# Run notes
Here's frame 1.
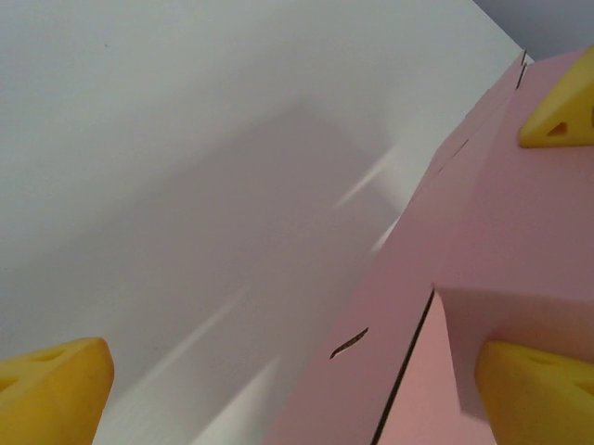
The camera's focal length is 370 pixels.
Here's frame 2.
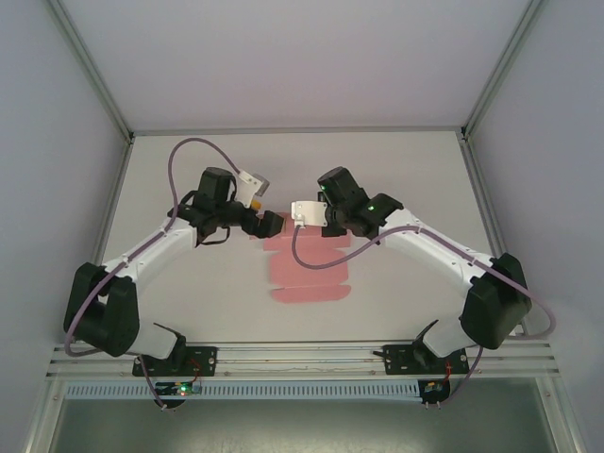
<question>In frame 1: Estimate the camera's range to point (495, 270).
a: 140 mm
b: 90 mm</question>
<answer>b</answer>
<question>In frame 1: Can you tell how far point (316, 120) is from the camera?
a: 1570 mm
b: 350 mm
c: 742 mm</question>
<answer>b</answer>
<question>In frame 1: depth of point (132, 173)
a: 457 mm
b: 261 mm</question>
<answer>b</answer>
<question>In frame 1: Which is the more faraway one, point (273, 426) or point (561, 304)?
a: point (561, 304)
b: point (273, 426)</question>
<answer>b</answer>
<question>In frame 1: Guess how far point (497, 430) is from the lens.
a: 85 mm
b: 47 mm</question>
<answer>a</answer>
